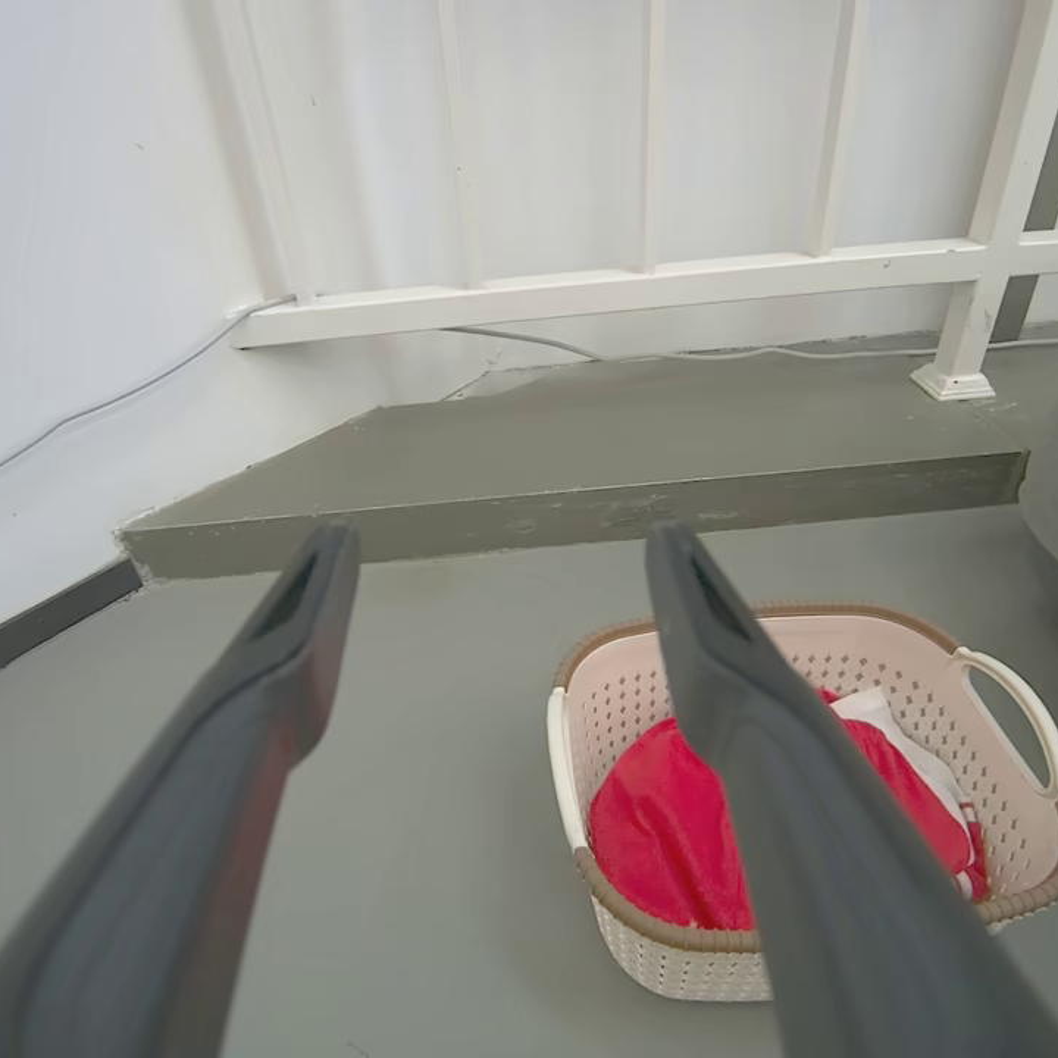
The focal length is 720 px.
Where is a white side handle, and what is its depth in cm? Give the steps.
Location: (554, 710)
Edges: (552, 691), (575, 849)
Span in the image = sqrt((575 - 552)**2 + (849 - 691)**2) = 160 px
True span ~ 9.9 cm
Distance from the camera = focal length * true span / span in the image = 720 * 9.9 / 160 = 44.5 cm
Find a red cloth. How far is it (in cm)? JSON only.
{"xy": [664, 847], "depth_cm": 47.9}
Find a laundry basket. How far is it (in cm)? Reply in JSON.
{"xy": [854, 648], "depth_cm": 53.5}
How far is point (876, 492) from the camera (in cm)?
79.0
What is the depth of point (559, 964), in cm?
47.7
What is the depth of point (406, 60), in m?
0.815
